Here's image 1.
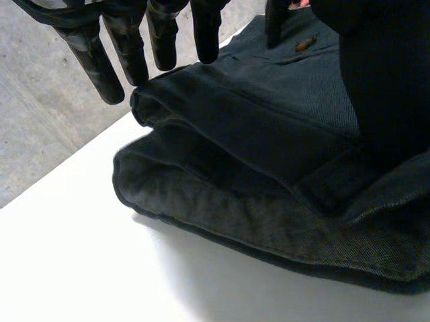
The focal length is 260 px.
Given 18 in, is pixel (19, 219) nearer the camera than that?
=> yes
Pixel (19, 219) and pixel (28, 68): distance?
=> 11.7 in
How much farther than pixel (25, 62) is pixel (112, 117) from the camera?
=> 4.1 in
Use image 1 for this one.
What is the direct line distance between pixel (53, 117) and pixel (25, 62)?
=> 4.1 in
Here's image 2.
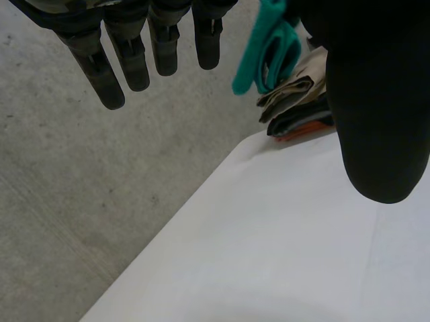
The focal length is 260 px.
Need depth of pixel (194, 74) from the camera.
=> 36.5 in
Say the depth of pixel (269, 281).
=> 12.9 in
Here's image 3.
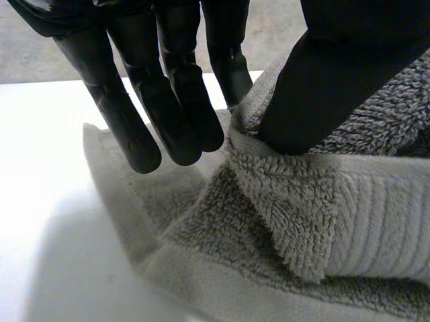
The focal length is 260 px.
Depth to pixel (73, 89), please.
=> 18.7 in
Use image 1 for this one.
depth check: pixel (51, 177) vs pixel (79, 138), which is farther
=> pixel (79, 138)
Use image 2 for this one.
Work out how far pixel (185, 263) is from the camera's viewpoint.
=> 19.2 in
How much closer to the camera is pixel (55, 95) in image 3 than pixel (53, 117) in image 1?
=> 3.1 in
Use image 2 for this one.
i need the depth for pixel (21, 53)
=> 23.3 in
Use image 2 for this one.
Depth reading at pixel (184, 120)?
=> 33.7 in
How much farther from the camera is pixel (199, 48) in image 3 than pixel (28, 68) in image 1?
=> 8.5 in
